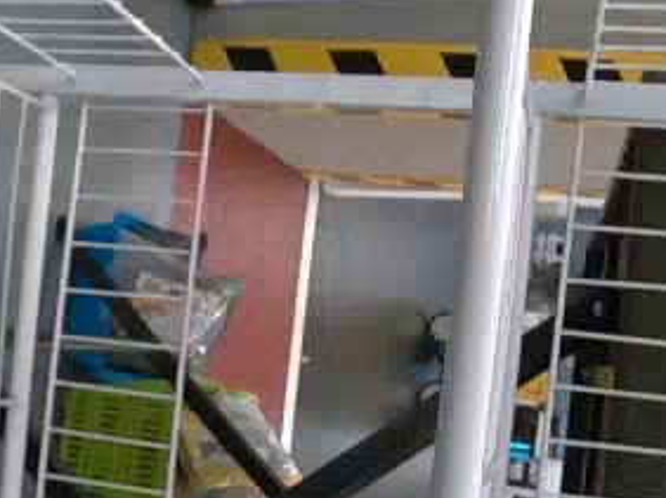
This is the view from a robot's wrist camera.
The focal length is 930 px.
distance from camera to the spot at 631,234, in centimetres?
Maybe 47.3 cm.

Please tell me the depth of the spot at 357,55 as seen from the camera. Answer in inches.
Roughly 62.2 in.

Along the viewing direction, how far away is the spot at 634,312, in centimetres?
It's about 46.5 cm away.

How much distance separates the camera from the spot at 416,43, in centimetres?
Close to 156.9 cm.

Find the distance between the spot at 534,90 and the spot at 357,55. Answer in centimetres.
Around 112.5 cm, point to point.

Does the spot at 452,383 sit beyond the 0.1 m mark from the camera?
yes

